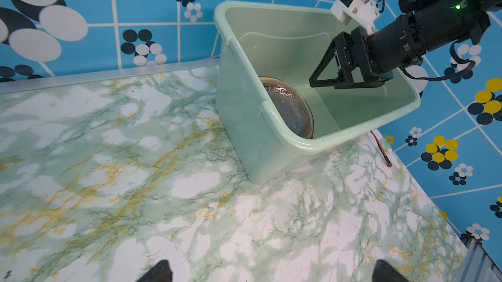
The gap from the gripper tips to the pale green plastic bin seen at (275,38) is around 40 cm.
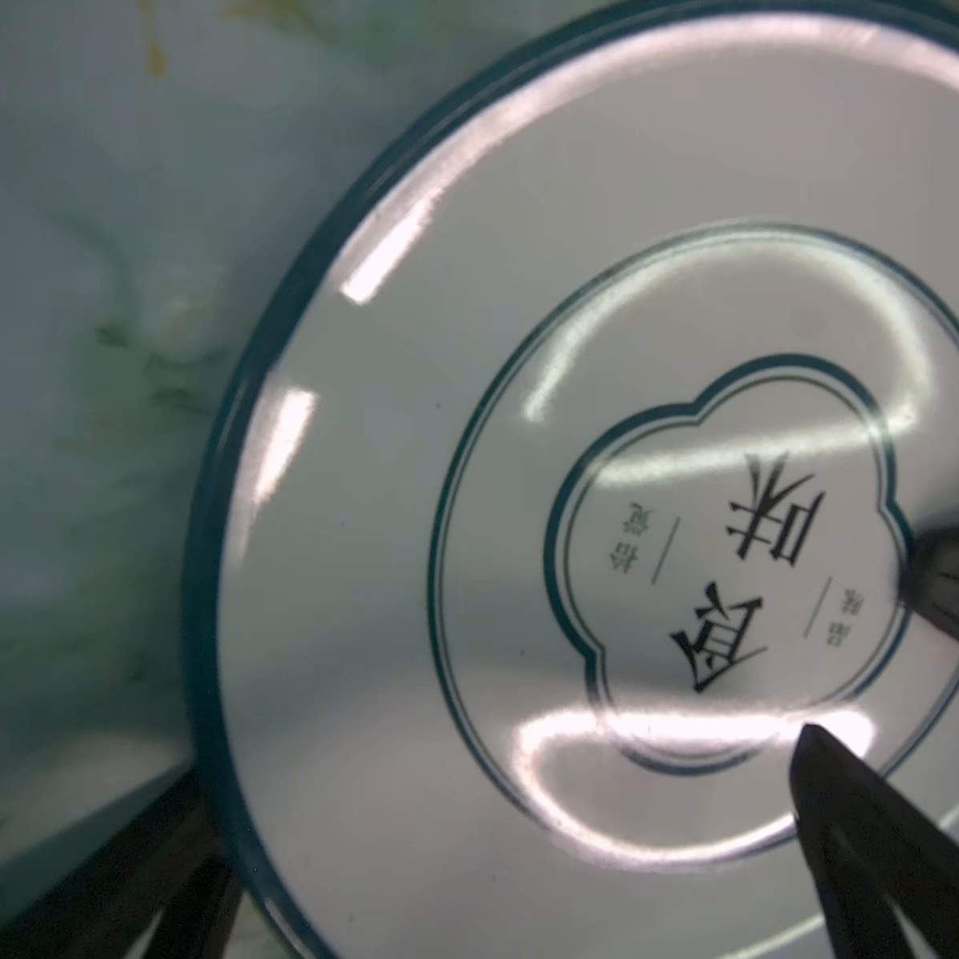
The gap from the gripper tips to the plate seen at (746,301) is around 9 cm.
